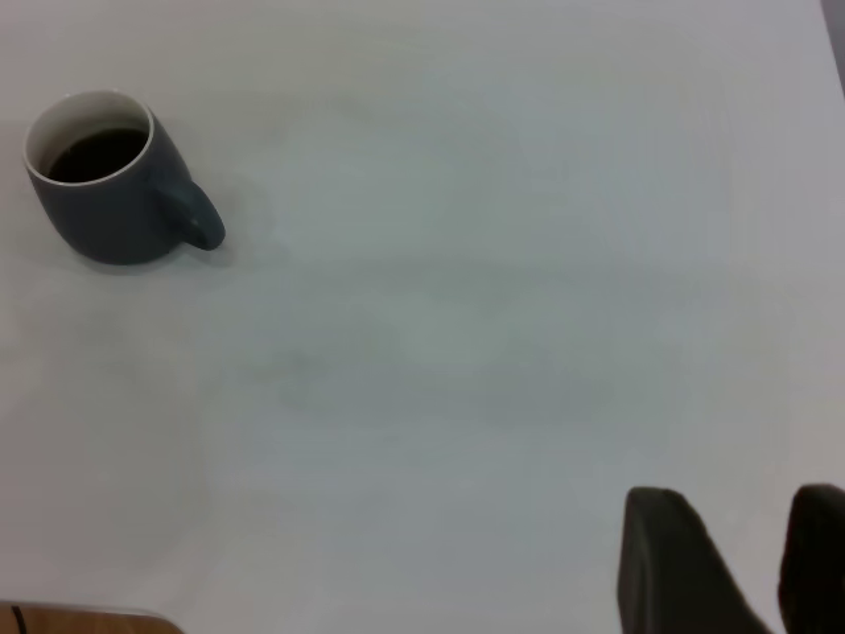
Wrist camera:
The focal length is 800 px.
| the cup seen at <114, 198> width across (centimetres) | 9.6 |
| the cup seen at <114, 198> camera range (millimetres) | 506 |
